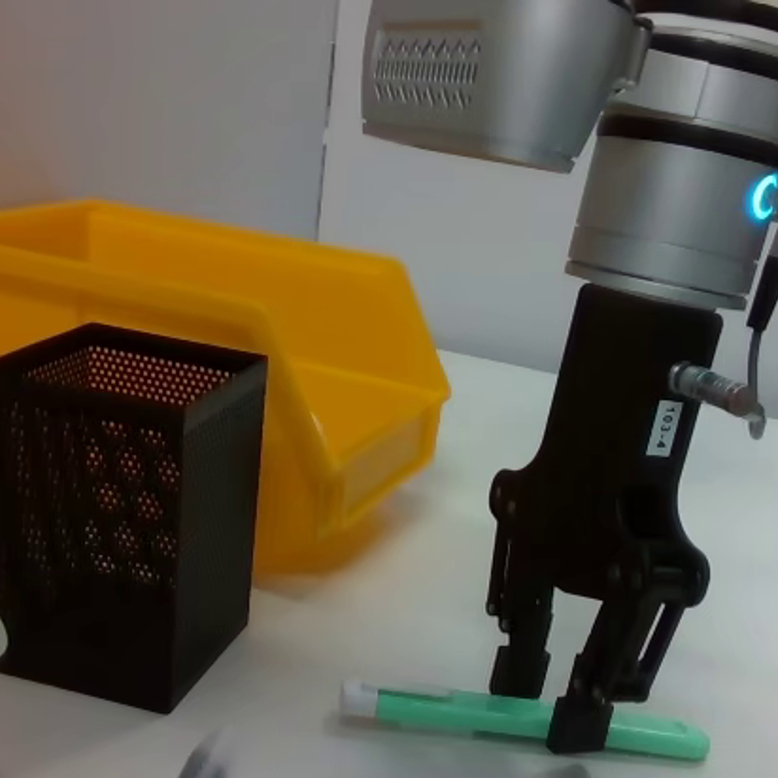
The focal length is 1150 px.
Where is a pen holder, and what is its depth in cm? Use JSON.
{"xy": [118, 435], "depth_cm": 35.6}
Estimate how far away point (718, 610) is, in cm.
51.5
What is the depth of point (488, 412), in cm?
75.7
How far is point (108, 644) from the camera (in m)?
0.384
